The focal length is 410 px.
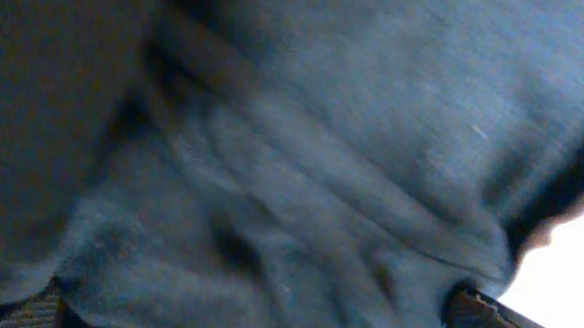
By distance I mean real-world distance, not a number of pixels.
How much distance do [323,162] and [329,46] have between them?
0.025m

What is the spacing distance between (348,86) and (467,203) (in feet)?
0.140

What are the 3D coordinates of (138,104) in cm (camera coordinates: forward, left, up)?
(7.6, 3.0, 1.1)

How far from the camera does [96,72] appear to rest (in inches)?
2.77

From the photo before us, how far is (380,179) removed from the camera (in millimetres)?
93

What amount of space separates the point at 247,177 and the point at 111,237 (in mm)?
33

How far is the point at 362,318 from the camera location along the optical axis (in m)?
0.108

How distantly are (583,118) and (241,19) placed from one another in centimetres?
8.2

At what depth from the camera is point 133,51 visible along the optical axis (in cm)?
7.1

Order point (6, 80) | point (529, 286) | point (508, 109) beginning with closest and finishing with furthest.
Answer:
point (6, 80)
point (508, 109)
point (529, 286)

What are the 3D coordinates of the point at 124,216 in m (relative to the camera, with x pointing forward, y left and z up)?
(0.084, 0.036, -0.011)

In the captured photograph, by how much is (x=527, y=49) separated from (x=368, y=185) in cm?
4.3

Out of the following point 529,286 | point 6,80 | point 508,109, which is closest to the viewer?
point 6,80

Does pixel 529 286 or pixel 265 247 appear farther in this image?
pixel 529 286

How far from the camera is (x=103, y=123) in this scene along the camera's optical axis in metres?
0.075

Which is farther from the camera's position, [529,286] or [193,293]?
[529,286]

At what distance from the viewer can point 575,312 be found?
0.136 meters

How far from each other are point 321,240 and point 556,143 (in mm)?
59

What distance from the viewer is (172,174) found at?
0.276ft

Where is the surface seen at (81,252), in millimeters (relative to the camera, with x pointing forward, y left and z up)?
(85, 47, -20)

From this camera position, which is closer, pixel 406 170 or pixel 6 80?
pixel 6 80

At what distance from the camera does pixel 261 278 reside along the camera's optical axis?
9.8 cm

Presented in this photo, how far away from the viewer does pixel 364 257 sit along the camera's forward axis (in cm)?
10.0
